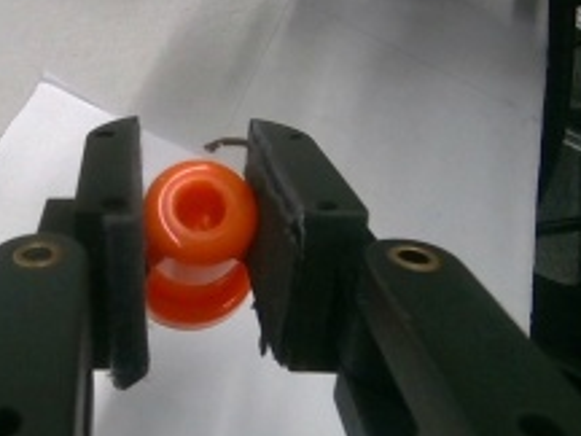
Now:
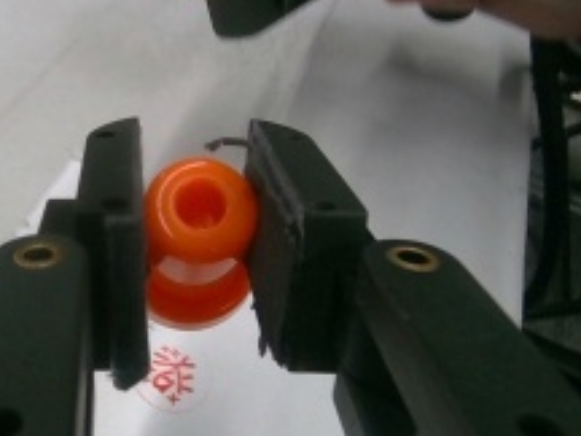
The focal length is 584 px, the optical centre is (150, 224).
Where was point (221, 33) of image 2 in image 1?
out of view
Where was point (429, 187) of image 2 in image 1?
[438, 117]
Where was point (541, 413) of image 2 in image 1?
on the gripper
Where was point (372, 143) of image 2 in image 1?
[379, 67]
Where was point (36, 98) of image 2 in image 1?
out of view
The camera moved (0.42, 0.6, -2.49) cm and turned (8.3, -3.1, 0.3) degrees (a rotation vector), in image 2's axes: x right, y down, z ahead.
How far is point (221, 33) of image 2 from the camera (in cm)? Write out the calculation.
In image 1: out of view, so can't triangulate
Depth ≈ 17.3 cm
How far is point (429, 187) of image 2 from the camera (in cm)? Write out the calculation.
In image 1: (438, 117)
Lens distortion: small
Corrected for the turn = (438, 117) rotated by (-8.3, 3.1, -0.3) degrees = (473, 199)
Parallax in x = 473 − 429 = 44 px
Pixels from centre = 473 − 150 = 323 px
Depth = (focal length × move right − pixels from centre × move ahead) ÷ parallax = (584 × 0.42 − 323 × (-2.49)) ÷ 44 = (245.28 − (-804.27)) ÷ 44 = 1049.55 ÷ 44 = 23.9 cm
